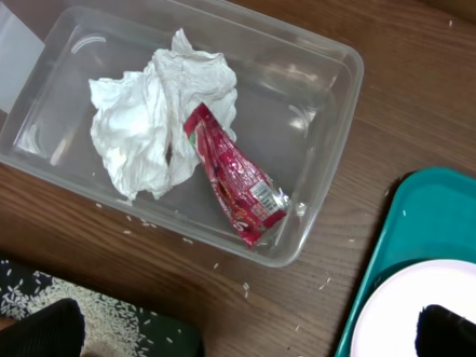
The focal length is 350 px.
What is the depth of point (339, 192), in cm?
36.8
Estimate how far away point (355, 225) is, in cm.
36.2
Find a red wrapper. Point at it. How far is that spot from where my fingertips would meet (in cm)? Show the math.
Where the fingertips would meet: pixel (248, 319), depth ≈ 9.5 cm
Red wrapper: pixel (252, 201), depth ≈ 34.3 cm
Forward = object depth - fingertip depth = 34.3 - 9.5 = 24.8 cm
Right of the fingertips ≈ 0.1 cm
Down from the fingertips ≈ -2.8 cm
Total distance = √(forward² + right² + down²) = √(24.8² + 0.1² + (-2.8)²) = 25.0 cm
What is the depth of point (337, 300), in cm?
35.0
